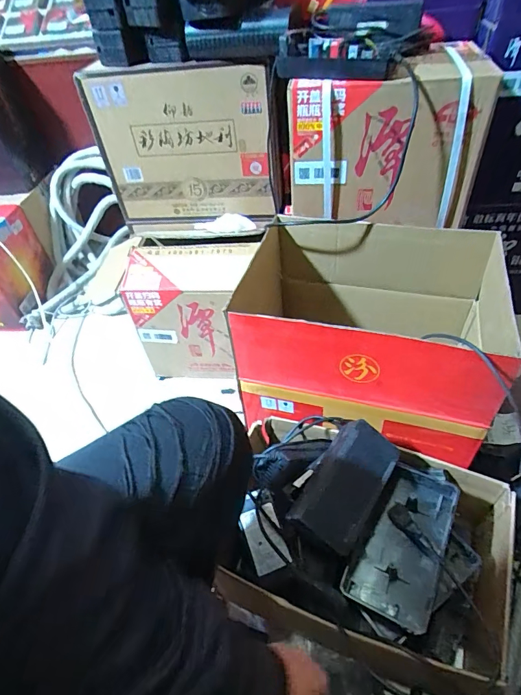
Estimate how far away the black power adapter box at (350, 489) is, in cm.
55.8
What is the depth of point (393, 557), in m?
0.55
